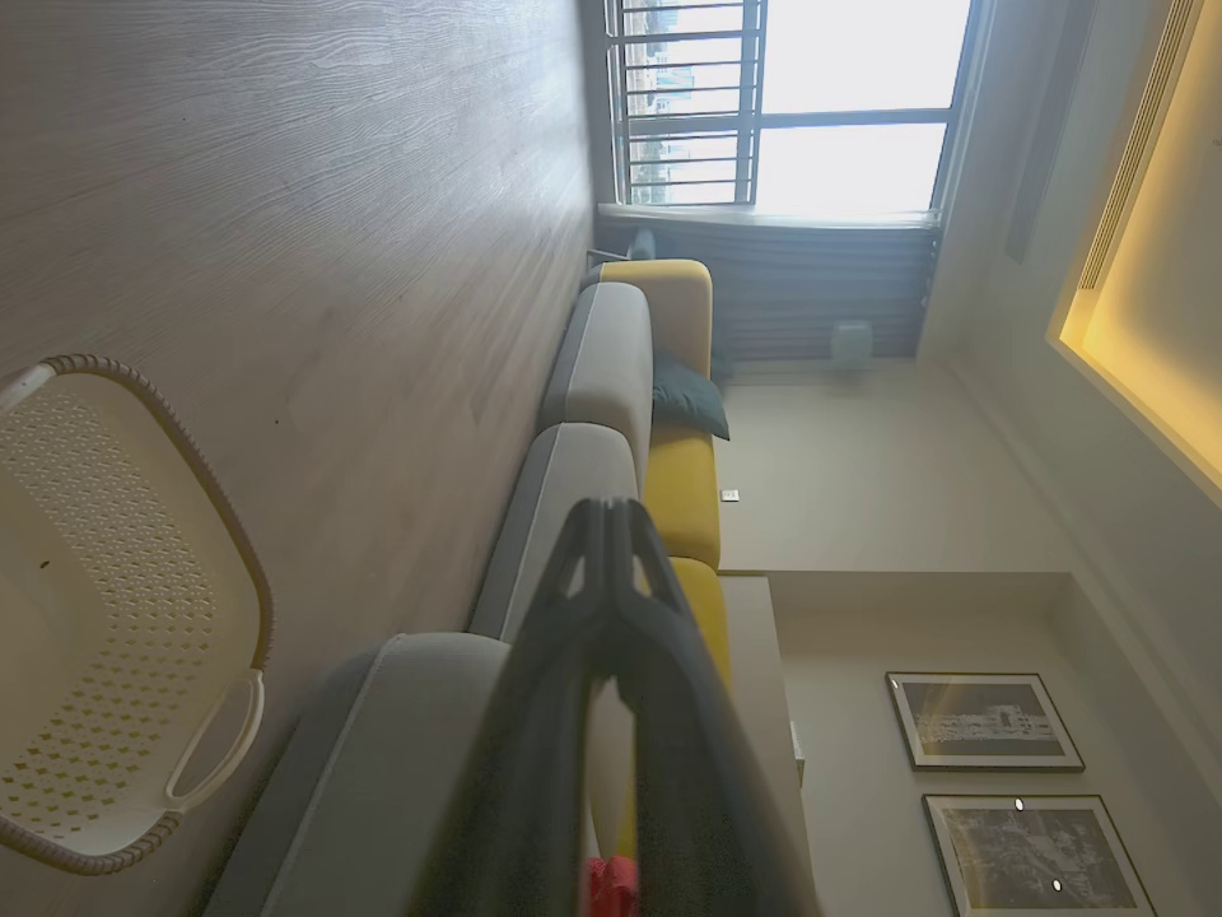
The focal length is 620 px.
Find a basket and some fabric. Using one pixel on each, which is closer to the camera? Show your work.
Basket: pixel (45, 613), depth: about 46.3 cm
Fabric: pixel (677, 494), depth: about 241.5 cm
Comparison: 46.3 < 241.5
Closer: basket
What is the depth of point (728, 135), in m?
3.530
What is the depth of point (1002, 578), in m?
2.471
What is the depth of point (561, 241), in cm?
254.2
